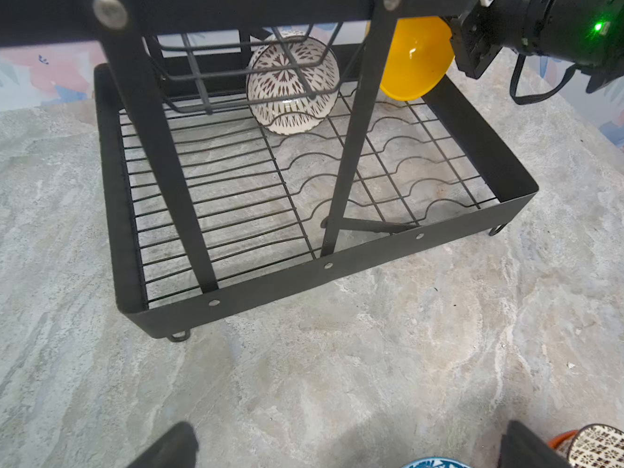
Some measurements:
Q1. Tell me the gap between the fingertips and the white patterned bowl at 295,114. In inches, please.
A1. about 15.3 in

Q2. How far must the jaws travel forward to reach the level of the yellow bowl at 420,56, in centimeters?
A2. about 36.1 cm

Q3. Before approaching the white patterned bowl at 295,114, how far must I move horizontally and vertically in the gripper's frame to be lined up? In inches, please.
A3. left by 2.5 in, up by 2.3 in

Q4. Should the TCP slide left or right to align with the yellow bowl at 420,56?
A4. right

